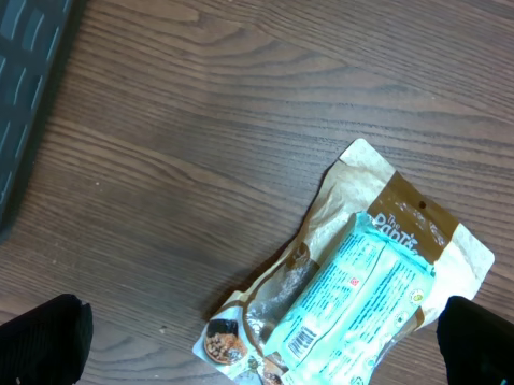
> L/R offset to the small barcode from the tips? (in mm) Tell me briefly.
I'd say 37 mm right.
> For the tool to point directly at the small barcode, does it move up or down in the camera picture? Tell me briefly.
I'd say down.
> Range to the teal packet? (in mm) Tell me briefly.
About 252 mm from the camera.
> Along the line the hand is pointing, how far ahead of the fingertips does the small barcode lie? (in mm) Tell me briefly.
Roughly 111 mm.
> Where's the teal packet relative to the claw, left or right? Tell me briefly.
Looks like right.
